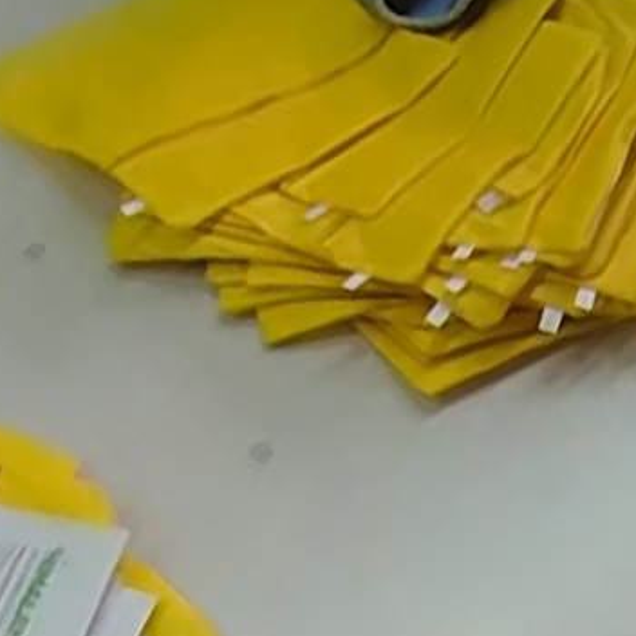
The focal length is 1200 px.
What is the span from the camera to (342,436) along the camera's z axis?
65.8 cm

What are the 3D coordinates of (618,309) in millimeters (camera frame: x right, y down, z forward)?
(173, -5, 686)

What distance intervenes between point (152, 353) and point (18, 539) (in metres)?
0.15

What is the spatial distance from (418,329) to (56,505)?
8.94 inches

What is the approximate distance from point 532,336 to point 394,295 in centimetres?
8.2

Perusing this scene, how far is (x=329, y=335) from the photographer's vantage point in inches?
27.92

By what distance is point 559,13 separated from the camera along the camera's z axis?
837mm

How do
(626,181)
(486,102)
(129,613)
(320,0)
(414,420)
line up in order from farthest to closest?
1. (320,0)
2. (486,102)
3. (626,181)
4. (414,420)
5. (129,613)

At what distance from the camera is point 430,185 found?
2.448ft

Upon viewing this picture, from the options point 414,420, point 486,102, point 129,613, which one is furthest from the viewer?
point 486,102

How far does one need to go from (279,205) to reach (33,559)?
10.95 inches

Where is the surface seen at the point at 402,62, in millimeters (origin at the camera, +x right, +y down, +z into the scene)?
(62, -188, 867)

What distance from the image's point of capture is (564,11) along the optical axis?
2.749 ft

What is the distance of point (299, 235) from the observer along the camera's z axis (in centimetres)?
72.5

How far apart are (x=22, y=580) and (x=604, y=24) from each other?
1.763ft

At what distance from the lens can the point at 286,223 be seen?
73.5 centimetres

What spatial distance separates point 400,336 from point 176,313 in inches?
5.45

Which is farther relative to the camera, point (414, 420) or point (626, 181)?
point (626, 181)

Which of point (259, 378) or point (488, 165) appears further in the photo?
point (488, 165)

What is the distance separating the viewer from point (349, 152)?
782 millimetres

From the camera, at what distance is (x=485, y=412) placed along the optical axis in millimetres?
669

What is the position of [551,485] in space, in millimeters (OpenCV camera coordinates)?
(128, 91, 659)

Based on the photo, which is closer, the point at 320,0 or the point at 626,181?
the point at 626,181
